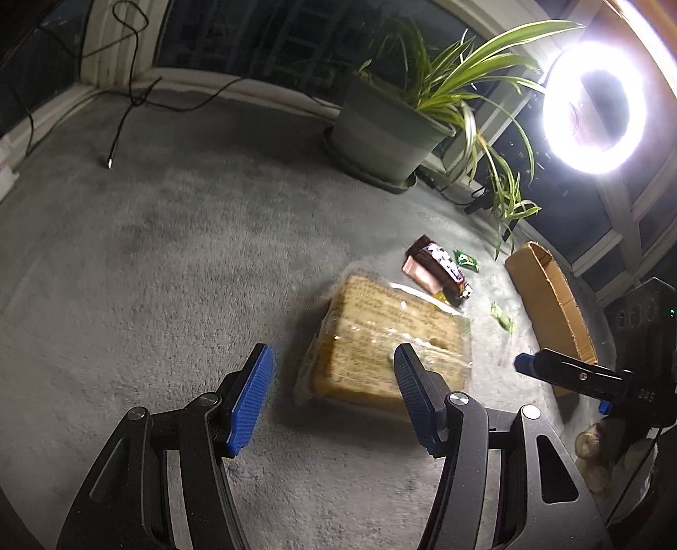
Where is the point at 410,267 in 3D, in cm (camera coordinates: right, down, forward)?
(7.6, -1.4, 25.1)

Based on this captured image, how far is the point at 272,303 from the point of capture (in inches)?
6.70

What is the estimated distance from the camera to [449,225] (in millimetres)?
356

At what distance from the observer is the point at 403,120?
0.776ft

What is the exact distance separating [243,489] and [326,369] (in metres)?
0.084

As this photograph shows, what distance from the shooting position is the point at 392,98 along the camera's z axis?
217 millimetres

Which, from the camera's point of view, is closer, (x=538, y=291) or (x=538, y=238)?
(x=538, y=291)

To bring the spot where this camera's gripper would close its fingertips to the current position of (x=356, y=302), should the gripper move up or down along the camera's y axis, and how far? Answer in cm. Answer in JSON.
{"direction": "up", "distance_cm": 2.2}

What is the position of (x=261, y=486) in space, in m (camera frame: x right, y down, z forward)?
(-0.039, 0.110, 0.103)

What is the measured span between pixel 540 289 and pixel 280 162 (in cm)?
41.0

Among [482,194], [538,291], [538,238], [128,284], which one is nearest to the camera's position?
[128,284]

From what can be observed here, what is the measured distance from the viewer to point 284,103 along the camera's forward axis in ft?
1.189

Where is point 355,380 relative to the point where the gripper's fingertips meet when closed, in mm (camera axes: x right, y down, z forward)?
(12, 18, 2)

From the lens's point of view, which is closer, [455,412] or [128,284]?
[455,412]

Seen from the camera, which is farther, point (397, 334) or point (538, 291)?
point (538, 291)

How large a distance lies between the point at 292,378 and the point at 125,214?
0.177 m

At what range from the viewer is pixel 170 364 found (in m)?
0.120

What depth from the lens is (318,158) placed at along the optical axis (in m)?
0.301

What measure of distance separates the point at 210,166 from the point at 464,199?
45.7 cm

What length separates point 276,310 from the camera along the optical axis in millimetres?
169

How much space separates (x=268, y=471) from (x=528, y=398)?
0.303 m

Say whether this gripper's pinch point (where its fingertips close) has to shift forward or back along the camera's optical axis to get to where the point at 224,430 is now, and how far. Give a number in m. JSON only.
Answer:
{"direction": "back", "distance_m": 0.066}

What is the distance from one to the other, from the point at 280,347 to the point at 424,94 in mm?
321

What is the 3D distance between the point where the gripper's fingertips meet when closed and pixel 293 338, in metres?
0.042

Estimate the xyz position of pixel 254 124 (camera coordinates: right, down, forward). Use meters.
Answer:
(-0.108, -0.212, 0.294)

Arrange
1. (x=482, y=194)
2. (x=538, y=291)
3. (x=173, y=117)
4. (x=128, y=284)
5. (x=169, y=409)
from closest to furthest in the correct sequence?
(x=169, y=409)
(x=128, y=284)
(x=173, y=117)
(x=538, y=291)
(x=482, y=194)

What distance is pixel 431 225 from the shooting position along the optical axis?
1.074 ft
